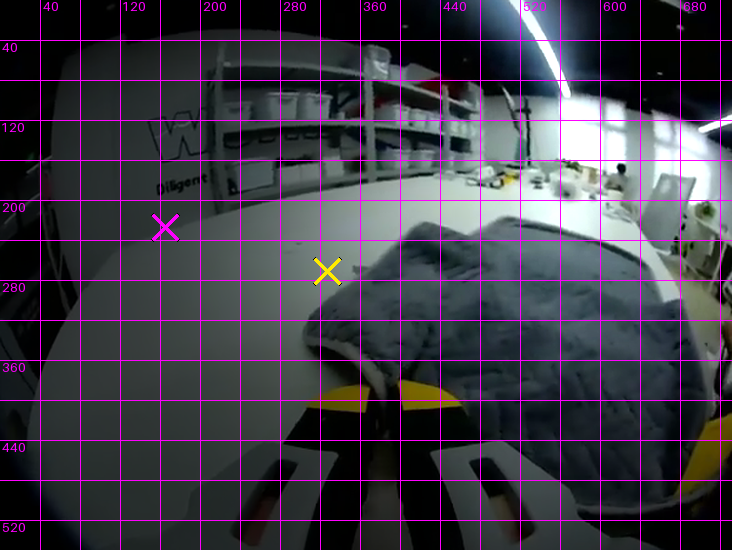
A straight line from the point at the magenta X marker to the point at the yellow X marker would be 95 in long.
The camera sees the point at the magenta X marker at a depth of 73 in.
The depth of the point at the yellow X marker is 12 in.
